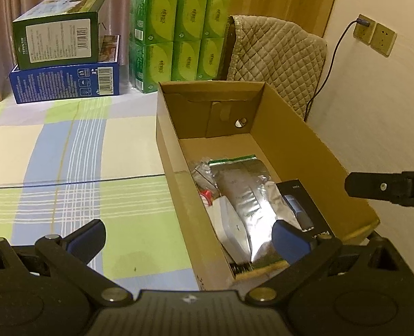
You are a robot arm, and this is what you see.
**Is pixel (x=178, y=113) further away from the camera than the silver pouch seen at (x=243, y=197)?
A. No
B. Yes**
B. Yes

**Is pixel (x=198, y=146) farther from the camera than the black packet seen at (x=301, y=204)?
A. Yes
B. No**
A. Yes

**What depth does the camera see the checked tablecloth seen at (x=26, y=156) at?
A. 59.6 cm
B. 39.7 cm**
B. 39.7 cm

**What's the length of the vector from pixel (x=207, y=173) to the black packet seen at (x=301, y=204)?
A. 3.9 cm
B. 7.8 cm
C. 15.6 cm
D. 1.9 cm**
C. 15.6 cm

**Guess how far pixel (x=124, y=7) is from the lens.
A. 64.7 cm
B. 120.9 cm
C. 34.6 cm
D. 18.5 cm**
B. 120.9 cm

